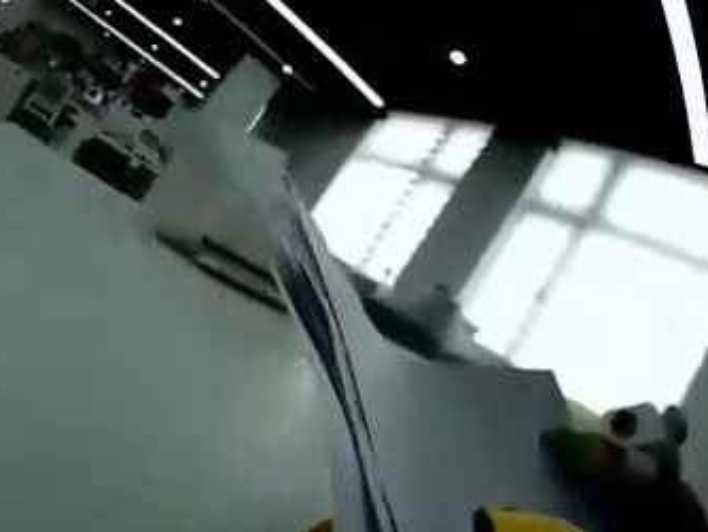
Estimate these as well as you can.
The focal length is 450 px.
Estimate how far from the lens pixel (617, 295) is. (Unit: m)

Estimated at 2.440 meters.

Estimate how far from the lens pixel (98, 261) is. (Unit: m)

Estimated at 0.426 meters.

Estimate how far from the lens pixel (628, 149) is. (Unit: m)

Estimated at 2.826 meters.

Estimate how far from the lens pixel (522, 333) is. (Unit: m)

Estimated at 2.775 meters.

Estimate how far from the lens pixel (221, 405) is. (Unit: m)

Estimated at 0.314 meters.

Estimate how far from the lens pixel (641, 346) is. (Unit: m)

Estimated at 2.198 meters.

